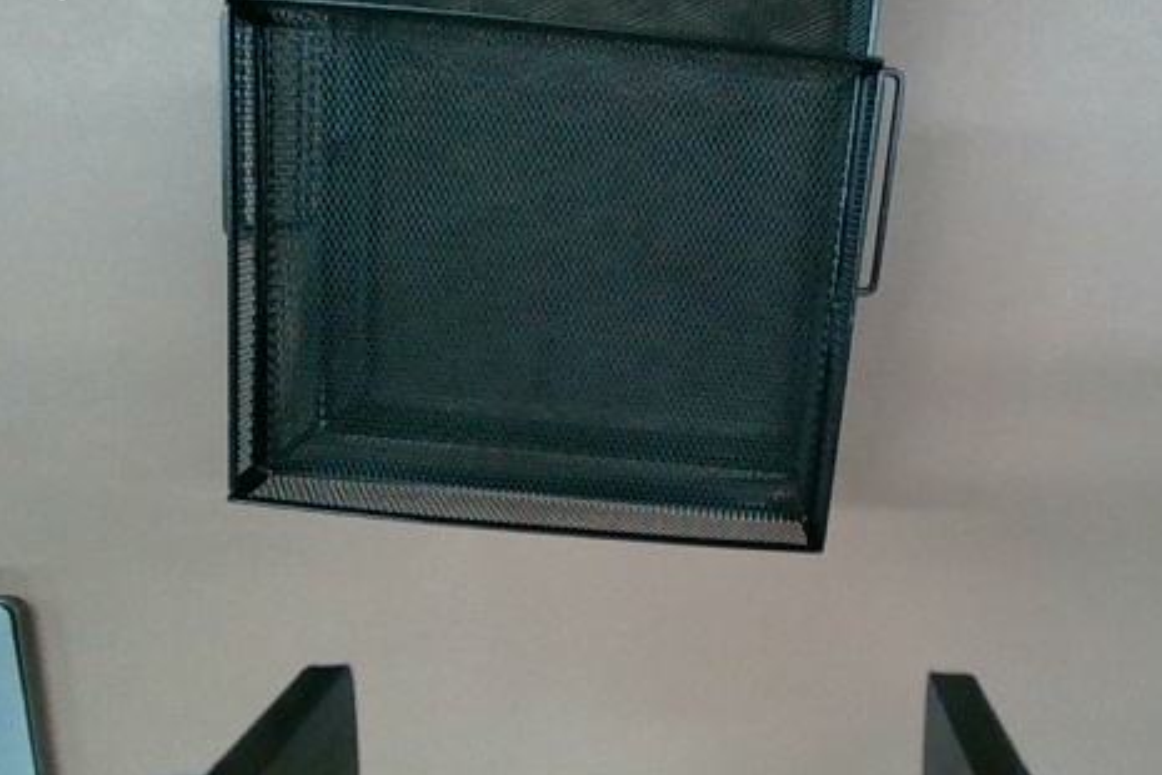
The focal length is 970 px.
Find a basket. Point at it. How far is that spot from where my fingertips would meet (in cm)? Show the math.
Where the fingertips would meet: at (650, 696), depth ≈ 16.4 cm
Basket: at (561, 96), depth ≈ 39.2 cm
Ahead = object depth - fingertip depth = 39.2 - 16.4 = 22.8 cm
Right of the fingertips ≈ -5.1 cm
Down from the fingertips ≈ -16.0 cm
Total distance = sqrt(ahead^2 + right^2 + down^2) = sqrt(22.8^2 + (-5.1)^2 + (-16.0)^2) = 28.3 cm
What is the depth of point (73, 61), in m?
0.501
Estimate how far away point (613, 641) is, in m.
0.568
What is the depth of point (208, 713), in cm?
57.6
